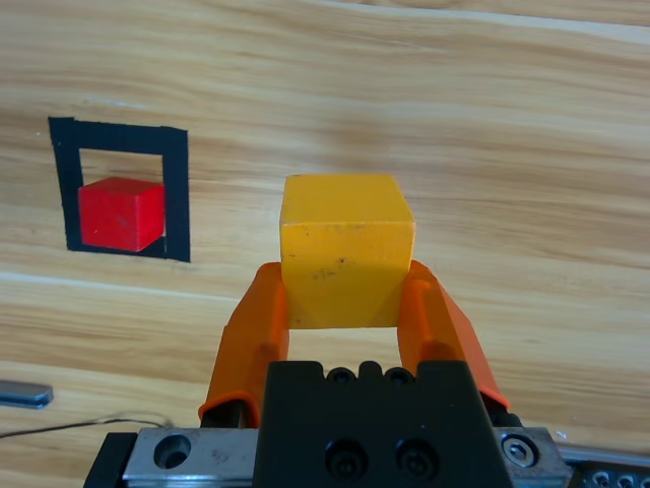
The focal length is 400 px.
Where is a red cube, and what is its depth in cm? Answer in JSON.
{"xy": [121, 212], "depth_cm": 26.3}
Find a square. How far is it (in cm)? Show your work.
Pixel: (174, 193)
Endpoints: (60, 189), (188, 189)
Size in pixels = 188 - 60 = 128 px
Real size ~ 10.0 cm
Distance = focal length * real size / size in pixels = 400 * 10.0 / 128 = 31.2 cm
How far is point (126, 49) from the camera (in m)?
0.263
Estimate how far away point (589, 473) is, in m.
0.356
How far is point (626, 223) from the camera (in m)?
0.285
